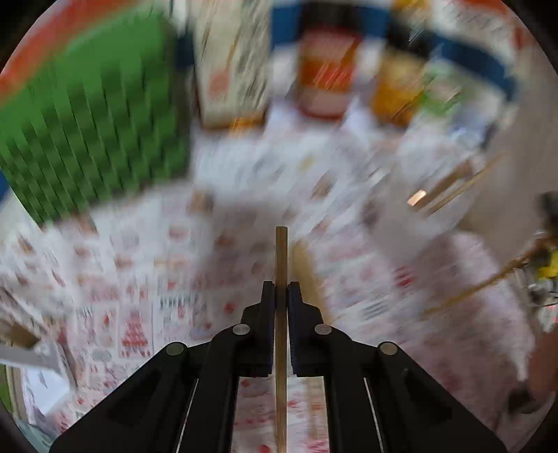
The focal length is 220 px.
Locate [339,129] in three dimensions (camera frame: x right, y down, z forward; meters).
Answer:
(0.067, -0.113, 0.207)

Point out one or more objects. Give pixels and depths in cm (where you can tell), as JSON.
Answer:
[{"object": "bench", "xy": [140, 279], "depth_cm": 24.1}, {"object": "chopstick", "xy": [281, 258]}]

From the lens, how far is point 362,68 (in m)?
0.190

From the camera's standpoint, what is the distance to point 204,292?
0.239 metres

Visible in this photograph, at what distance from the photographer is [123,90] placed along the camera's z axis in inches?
3.26

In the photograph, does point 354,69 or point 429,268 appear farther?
point 429,268

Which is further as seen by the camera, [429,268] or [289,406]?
[429,268]

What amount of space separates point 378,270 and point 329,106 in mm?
213

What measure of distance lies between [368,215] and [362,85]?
0.197m

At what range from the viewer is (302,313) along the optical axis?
0.309 feet

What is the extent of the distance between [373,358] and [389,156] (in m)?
0.243

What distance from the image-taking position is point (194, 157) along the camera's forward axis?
166 millimetres

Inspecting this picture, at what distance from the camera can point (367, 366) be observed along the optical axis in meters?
0.064

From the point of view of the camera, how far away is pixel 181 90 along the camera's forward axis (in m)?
0.102

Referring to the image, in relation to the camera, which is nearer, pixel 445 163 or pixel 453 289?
pixel 453 289

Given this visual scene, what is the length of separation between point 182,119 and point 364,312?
10.19 inches

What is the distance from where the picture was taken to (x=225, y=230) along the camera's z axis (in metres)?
0.244

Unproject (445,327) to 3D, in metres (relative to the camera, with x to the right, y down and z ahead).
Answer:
(0.222, 0.125, 0.198)
